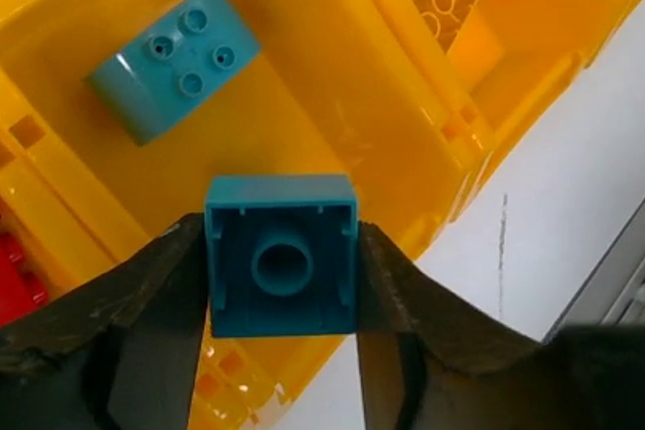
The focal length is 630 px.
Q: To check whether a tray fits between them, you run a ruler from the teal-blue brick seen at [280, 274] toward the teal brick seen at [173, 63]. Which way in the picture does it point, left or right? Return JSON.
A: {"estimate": "left"}
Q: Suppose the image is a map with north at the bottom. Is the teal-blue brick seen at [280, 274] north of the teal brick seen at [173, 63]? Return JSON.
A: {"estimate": "yes"}
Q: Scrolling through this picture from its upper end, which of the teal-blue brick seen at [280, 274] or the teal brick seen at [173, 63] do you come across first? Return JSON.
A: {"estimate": "the teal brick"}
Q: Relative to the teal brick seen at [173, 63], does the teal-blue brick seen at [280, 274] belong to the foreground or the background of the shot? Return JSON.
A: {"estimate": "the foreground"}
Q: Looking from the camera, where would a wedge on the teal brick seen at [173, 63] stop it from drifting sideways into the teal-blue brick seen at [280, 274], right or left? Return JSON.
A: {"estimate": "right"}
